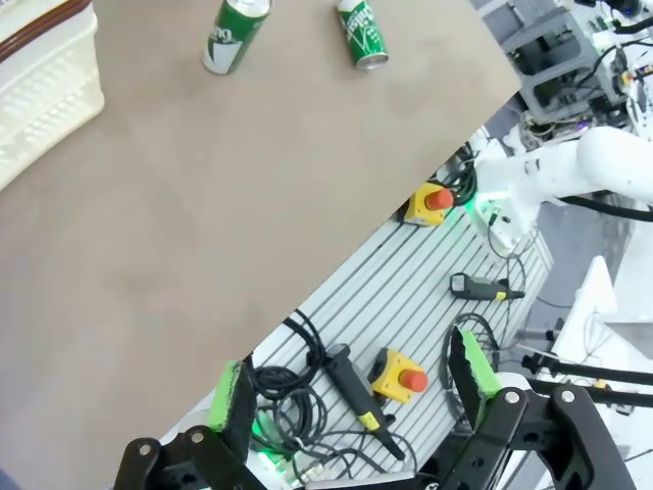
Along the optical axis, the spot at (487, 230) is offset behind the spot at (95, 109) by 0.48 m.
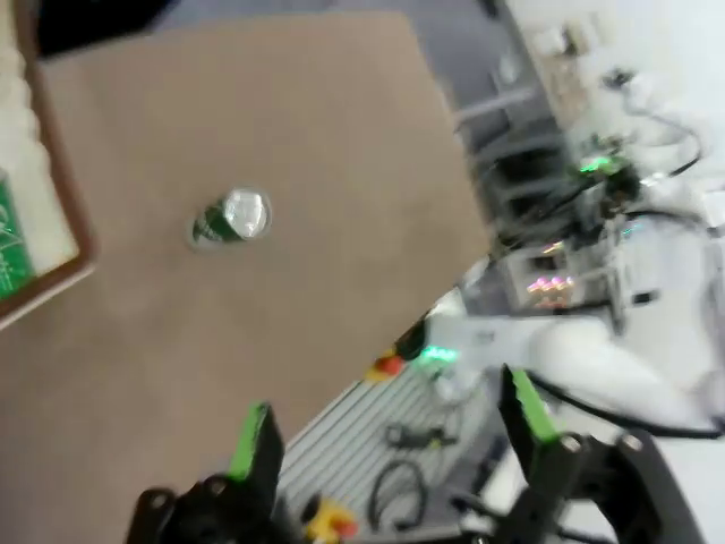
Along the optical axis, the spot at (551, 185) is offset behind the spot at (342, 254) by 1.71 m.
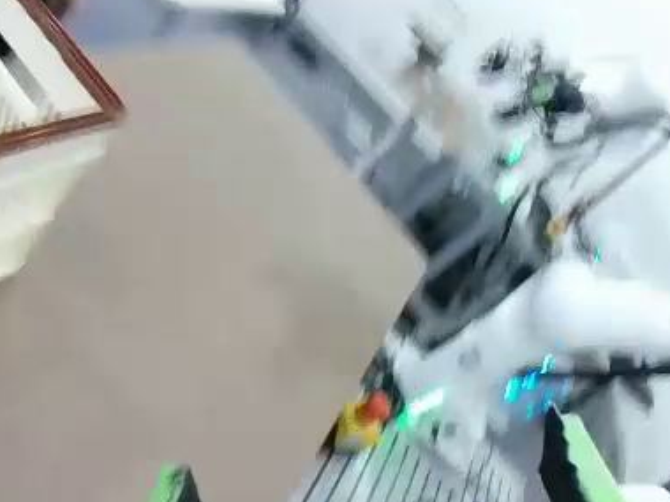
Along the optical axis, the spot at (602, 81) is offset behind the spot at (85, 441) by 0.56 m.
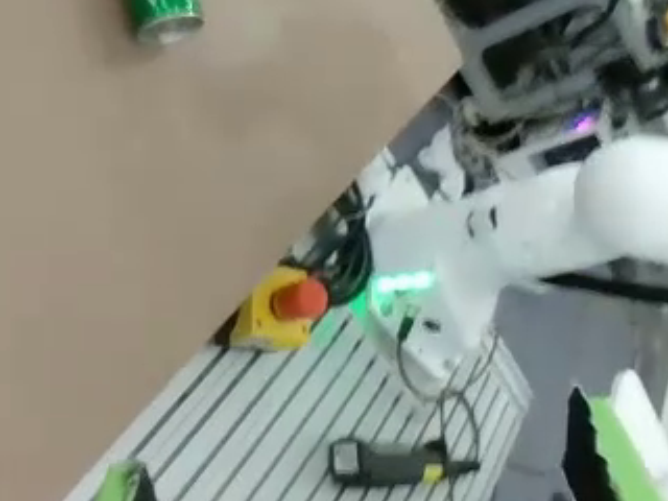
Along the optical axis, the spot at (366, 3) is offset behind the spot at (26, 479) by 0.38 m.
